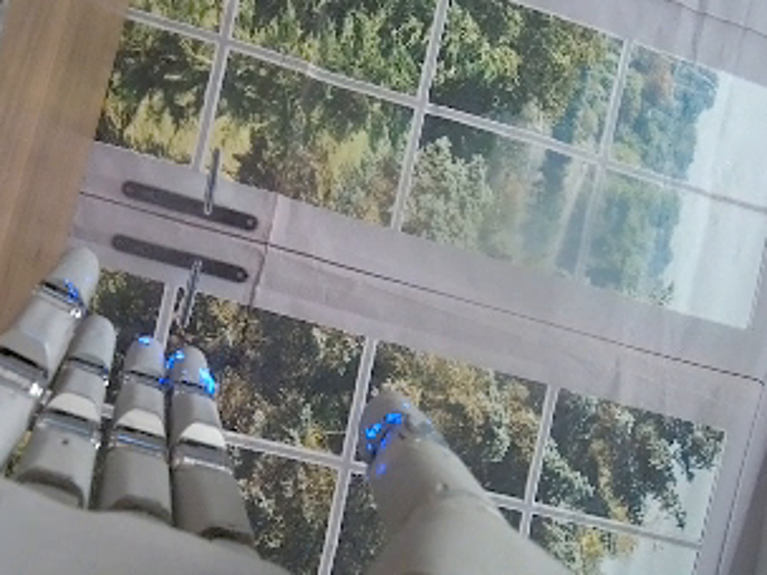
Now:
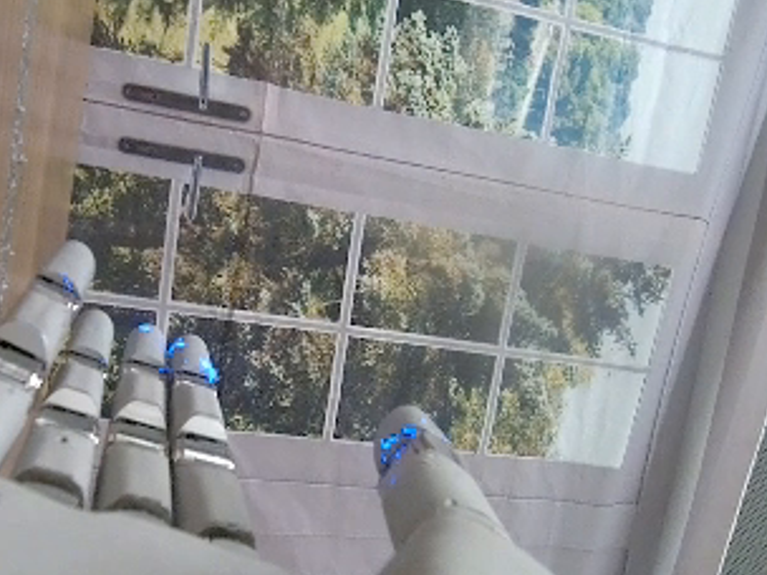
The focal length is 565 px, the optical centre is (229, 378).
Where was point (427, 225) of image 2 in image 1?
[446, 358]
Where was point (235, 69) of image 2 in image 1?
[246, 177]
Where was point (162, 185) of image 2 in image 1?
[155, 287]
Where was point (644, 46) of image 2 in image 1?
[686, 193]
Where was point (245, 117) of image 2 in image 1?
[252, 225]
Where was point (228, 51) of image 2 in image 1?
[239, 159]
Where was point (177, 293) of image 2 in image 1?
hidden
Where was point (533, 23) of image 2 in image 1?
[566, 160]
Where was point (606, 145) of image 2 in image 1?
[647, 290]
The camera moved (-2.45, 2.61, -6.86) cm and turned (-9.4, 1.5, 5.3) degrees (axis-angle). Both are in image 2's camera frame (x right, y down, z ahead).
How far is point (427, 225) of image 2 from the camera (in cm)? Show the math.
In image 1: (446, 358)
Lens distortion: small, but non-square pixels can throw off triangulation
Estimated depth ≈ 60.9 cm
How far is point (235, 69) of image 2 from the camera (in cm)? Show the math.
In image 1: (246, 177)
Lens distortion: small, but non-square pixels can throw off triangulation
Estimated depth ≈ 55.1 cm
